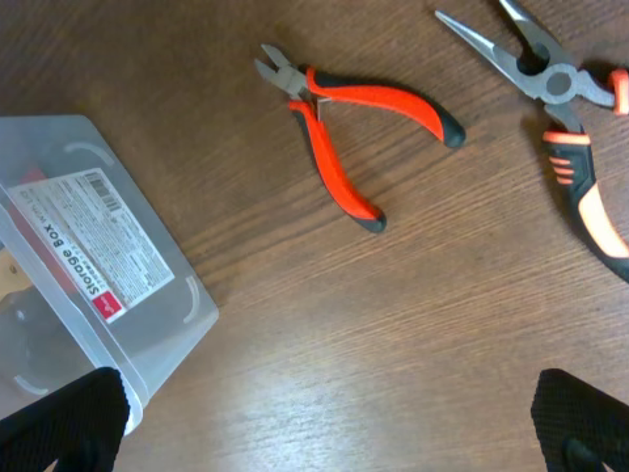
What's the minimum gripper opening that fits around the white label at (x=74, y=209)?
Close to 8.2 cm.

